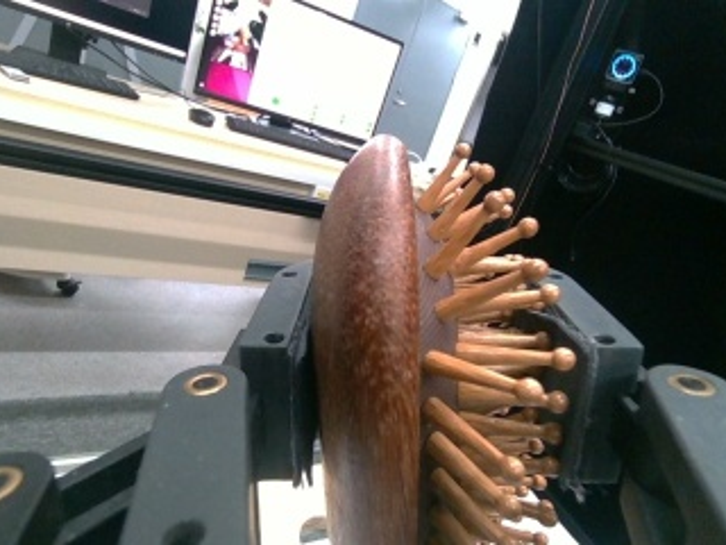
Measured in 3D, the distance from the spot at pixel (x=652, y=101) to the spot at pixel (x=541, y=430) is 1.4 m.
The spot at pixel (x=541, y=430) lies at roughly 0.1 m from the camera.
Looking through the camera, the spot at pixel (x=277, y=55) is about 1.5 m away.
The real-world distance between the spot at pixel (x=584, y=219) and the spot at pixel (x=550, y=439) is approximately 1.4 m.
Of the spot at pixel (x=550, y=439) and the spot at pixel (x=584, y=219), the camera is closer to the spot at pixel (x=550, y=439).
The camera's distance to the spot at pixel (x=171, y=155) comes out to 1.1 m.
